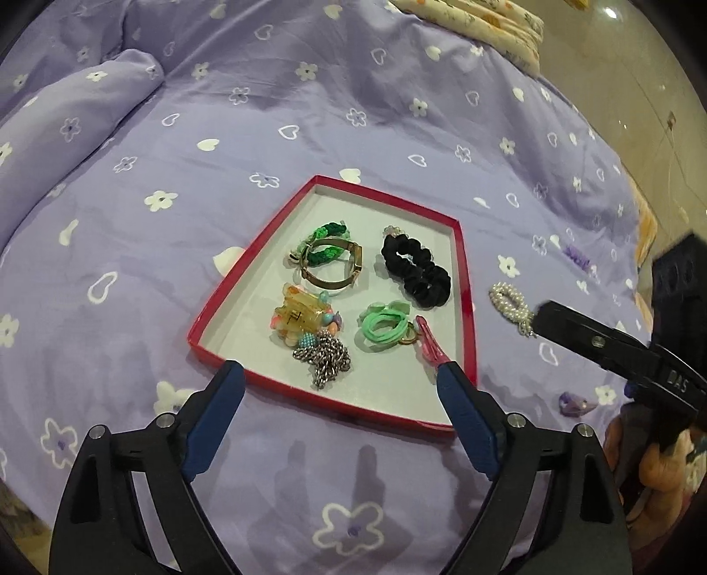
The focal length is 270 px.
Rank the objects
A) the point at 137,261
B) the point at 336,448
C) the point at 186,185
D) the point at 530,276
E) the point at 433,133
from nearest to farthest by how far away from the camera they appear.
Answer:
the point at 336,448 → the point at 137,261 → the point at 186,185 → the point at 530,276 → the point at 433,133

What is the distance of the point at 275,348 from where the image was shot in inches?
8.00

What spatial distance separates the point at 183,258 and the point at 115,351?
11.3 centimetres

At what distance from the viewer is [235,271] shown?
21.9cm

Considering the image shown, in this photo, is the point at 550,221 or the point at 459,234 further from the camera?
the point at 550,221

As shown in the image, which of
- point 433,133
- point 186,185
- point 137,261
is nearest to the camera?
point 137,261

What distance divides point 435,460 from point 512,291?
246 mm

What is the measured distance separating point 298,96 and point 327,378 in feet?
1.62

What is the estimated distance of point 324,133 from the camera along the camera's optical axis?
0.42 meters

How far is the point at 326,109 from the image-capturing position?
0.43 meters

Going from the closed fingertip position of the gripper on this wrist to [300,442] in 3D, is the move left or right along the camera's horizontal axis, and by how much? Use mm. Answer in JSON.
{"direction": "left", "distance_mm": 25}

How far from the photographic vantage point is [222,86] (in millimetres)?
395

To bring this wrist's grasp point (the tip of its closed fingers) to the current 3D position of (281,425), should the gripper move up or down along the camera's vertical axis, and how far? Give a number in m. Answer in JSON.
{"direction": "down", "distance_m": 0.053}

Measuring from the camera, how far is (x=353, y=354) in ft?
0.70

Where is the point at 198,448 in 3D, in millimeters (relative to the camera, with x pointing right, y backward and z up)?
(-43, -65, -48)

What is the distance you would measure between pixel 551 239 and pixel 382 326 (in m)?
0.53

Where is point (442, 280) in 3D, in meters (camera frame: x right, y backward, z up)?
(0.105, -0.267, 0.011)

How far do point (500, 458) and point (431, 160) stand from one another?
1.712ft

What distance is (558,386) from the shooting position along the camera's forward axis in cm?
22.2

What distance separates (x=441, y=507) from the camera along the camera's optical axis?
12.8cm

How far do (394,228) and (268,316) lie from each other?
0.656ft

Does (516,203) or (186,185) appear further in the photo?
(516,203)

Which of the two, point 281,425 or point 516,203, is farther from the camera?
point 516,203

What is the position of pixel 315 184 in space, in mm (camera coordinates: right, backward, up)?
(-35, -360, 148)

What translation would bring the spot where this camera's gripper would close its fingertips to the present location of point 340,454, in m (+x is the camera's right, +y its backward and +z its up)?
(0.000, -0.021, -0.069)

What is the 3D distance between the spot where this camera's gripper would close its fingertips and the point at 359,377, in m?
0.08

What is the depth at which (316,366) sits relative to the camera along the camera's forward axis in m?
0.20
